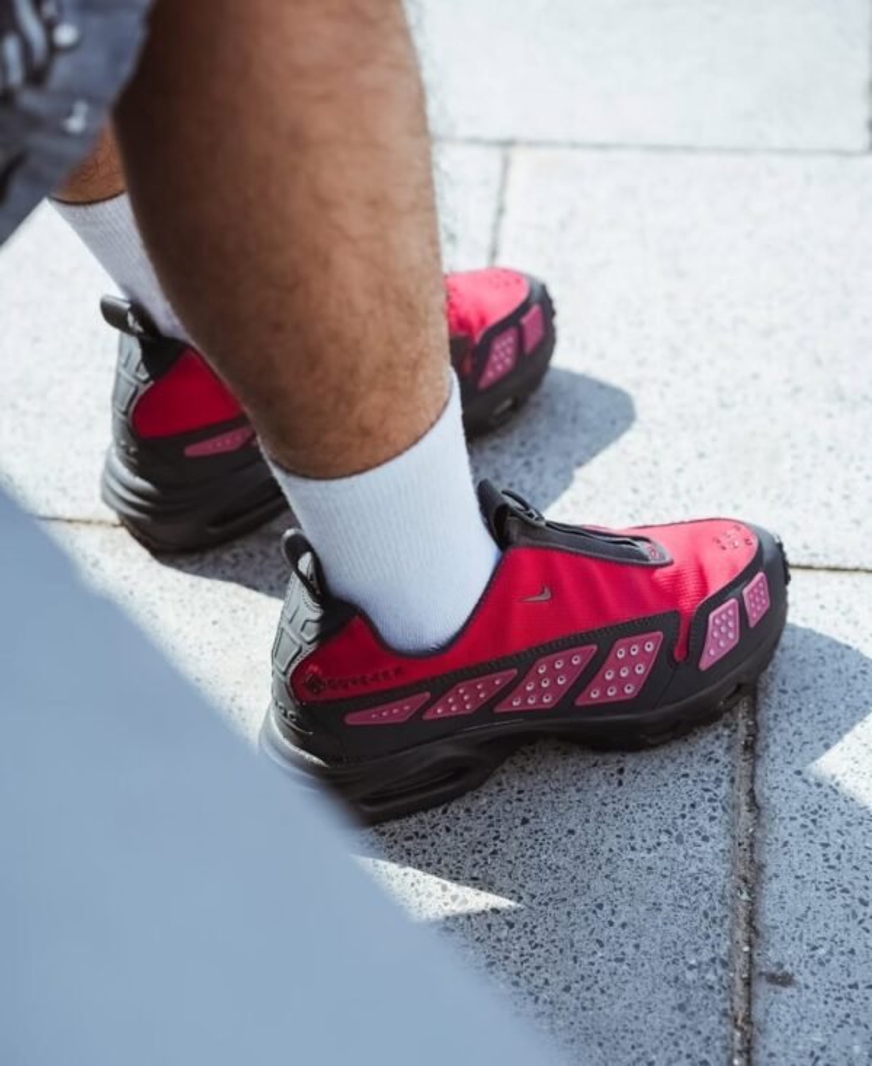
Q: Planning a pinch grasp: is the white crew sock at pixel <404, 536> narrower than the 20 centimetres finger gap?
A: Yes
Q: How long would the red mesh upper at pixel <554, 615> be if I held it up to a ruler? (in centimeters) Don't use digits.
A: Twenty-six centimetres
